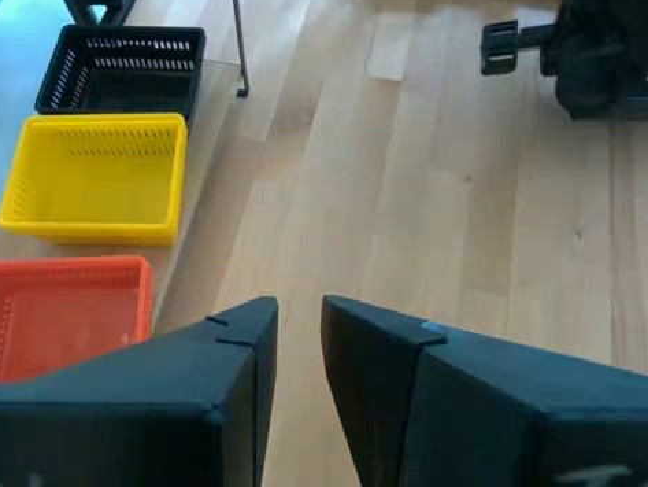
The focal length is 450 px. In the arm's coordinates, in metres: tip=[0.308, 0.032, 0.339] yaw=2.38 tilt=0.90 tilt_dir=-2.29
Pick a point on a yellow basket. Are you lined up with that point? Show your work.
Yellow basket: pixel (97, 169)
Going straight down, the gripper lands at: (289, 462)
Gap right in the image ≈ -0.188 m
Gap up in the image ≈ 0.261 m
Image right, in the arm's axes = (cos(yaw), sin(yaw)) = (cos(2.38), sin(2.38)) = (-0.724, 0.690)
Image up, in the arm's axes = (-sin(yaw), cos(yaw)) = (-0.690, -0.724)
Move = gap right × image right + gap up × image up = -0.188 × (-0.724, 0.690) + 0.261 × (-0.690, -0.724) = (-0.044, -0.319) m
Goal = tip + move = (0.308, 0.032) + (-0.044, -0.319) = (0.264, -0.287) m
Length of the move = √((-0.044)² + (-0.319)²) = 0.322 m
Lined up (within 0.02 m)? 0.322 ≥ 0.02, so no
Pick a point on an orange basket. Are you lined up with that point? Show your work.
Orange basket: pixel (45, 313)
Going straight down, the gripper lands at: (289, 462)
Gap right in the image ≈ -0.216 m
Gap up in the image ≈ 0.113 m
Image right, in the arm's axes = (cos(yaw), sin(yaw)) = (cos(2.38), sin(2.38)) = (-0.724, 0.690)
Image up, in the arm's axes = (-sin(yaw), cos(yaw)) = (-0.690, -0.724)
Move = gap right × image right + gap up × image up = -0.216 × (-0.724, 0.690) + 0.113 × (-0.690, -0.724) = (0.078, -0.231) m
Goal = tip + move = (0.308, 0.032) + (0.078, -0.231) = (0.386, -0.199) m
Length of the move = √(0.078² + (-0.231)²) = 0.244 m
Lined up (within 0.02 m)? 0.244 ≥ 0.02, so no
